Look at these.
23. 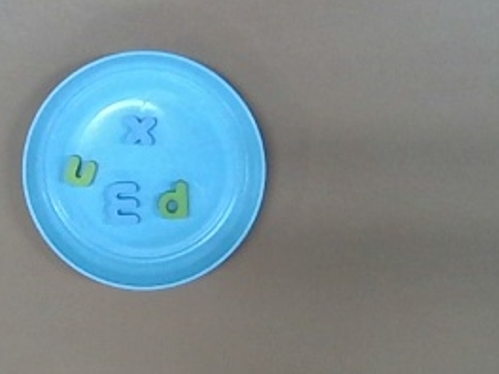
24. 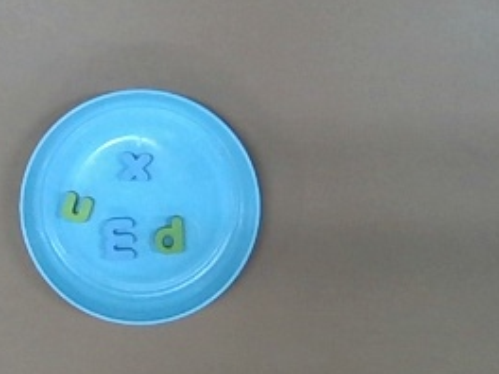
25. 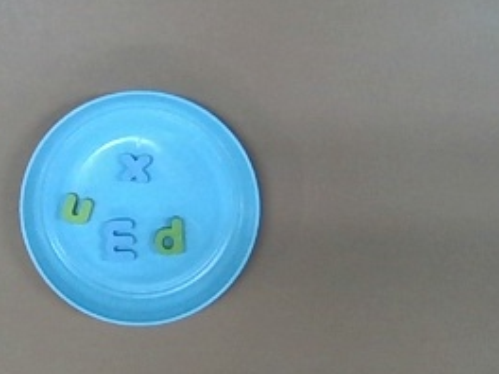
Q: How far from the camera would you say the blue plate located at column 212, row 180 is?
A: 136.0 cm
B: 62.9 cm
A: B
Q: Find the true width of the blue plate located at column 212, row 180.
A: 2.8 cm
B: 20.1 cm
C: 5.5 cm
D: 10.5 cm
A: B
